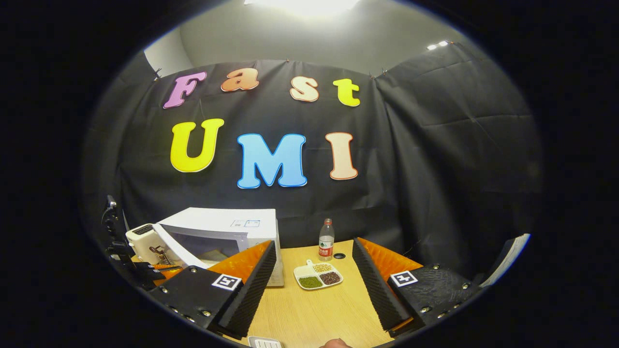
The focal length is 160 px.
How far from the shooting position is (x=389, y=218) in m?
0.846

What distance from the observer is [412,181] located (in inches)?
29.20

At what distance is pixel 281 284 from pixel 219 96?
3.389 ft

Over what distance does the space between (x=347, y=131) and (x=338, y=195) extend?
1.398 ft

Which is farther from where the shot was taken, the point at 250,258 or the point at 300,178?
the point at 300,178

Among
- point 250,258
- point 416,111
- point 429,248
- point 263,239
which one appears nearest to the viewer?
point 250,258

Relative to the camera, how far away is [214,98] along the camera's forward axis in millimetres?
642

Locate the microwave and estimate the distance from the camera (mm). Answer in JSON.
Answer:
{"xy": [228, 224], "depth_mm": 406}

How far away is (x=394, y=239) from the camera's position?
795 mm

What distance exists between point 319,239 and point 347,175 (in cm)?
42.8

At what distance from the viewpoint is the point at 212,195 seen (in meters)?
0.640

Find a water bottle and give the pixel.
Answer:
(326, 239)

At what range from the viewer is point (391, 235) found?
2.653ft

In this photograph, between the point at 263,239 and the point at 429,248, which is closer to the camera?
the point at 263,239

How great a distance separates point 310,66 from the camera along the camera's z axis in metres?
0.832

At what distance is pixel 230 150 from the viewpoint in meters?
0.677

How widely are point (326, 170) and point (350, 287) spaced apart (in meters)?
0.630

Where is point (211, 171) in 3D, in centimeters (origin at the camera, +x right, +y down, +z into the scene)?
(-48.5, -3.0, 64.3)

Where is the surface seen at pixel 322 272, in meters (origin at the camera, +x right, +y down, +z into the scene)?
(0.041, 0.389, 0.458)
